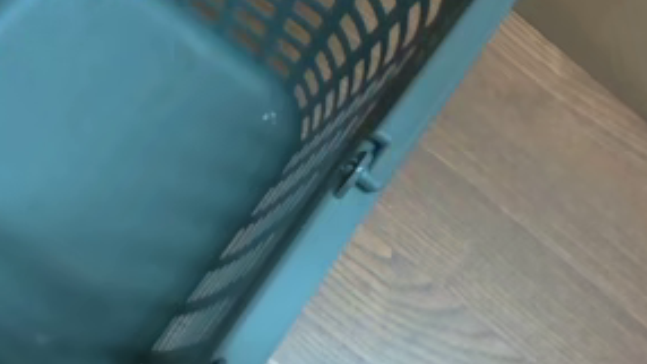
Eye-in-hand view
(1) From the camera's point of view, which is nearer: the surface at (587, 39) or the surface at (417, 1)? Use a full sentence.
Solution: Comparing the surface at (587, 39) with the surface at (417, 1), the nearer to the camera is the surface at (417, 1).
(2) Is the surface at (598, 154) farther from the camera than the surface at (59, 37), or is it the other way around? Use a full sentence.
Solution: Of the surface at (598, 154) and the surface at (59, 37), the camera is farther from the surface at (598, 154).
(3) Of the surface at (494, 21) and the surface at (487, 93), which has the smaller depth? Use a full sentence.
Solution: From the camera's viewpoint, the closer of the surface at (494, 21) and the surface at (487, 93) is the surface at (494, 21).
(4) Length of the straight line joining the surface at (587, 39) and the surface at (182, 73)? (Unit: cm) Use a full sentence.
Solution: The real-world distance between the surface at (587, 39) and the surface at (182, 73) is approximately 36 cm.
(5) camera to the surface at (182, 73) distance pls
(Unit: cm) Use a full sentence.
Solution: Relative to the camera, the surface at (182, 73) sits at a depth of 54 cm.
